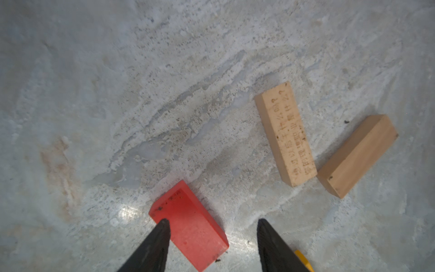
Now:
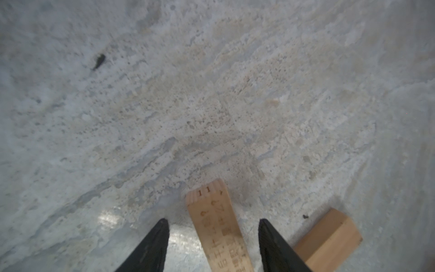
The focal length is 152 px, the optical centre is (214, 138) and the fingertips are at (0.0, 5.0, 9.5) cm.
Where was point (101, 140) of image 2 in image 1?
[193, 51]
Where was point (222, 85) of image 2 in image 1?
[278, 8]
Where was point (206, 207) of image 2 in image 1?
[275, 95]
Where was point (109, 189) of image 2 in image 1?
[198, 90]
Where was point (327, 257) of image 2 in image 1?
[369, 148]
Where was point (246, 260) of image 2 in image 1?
[306, 143]
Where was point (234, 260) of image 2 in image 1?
[296, 142]
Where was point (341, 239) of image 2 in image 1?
[380, 133]
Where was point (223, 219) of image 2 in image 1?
[287, 106]
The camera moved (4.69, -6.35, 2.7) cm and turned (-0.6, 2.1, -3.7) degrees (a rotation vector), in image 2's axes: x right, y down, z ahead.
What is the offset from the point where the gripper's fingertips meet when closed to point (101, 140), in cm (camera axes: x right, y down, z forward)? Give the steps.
In image 1: (193, 51)
Lens distortion: small, but non-square pixels can throw off triangulation
Depth by eye ≈ 8.4 cm
Right of the camera = (x - centre x) · depth / focal length = (101 - 214) · 8.4 / 152 = -6.2 cm
Down from the camera = (y - centre y) · depth / focal length = (140 - 138) · 8.4 / 152 = 0.1 cm
From the fingertips = (right, down, depth) - fingertips = (-6.2, 0.1, 8.4) - (0.0, 5.0, 9.5) = (-6.2, -4.9, -1.1) cm
Is that point where the fingertips would close? no
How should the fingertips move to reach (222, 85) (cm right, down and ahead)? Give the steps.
In image 1: (278, 8)
Lens distortion: small, but non-square pixels can throw off triangulation
Depth by eye ≈ 9.3 cm
Right of the camera ≈ 0.5 cm
Down from the camera ≈ -3.1 cm
From the fingertips = (right, down, depth) - fingertips = (0.5, -3.1, 9.3) - (0.0, 5.0, 9.5) = (0.5, -8.1, -0.2) cm
Is that point where the fingertips would close? no
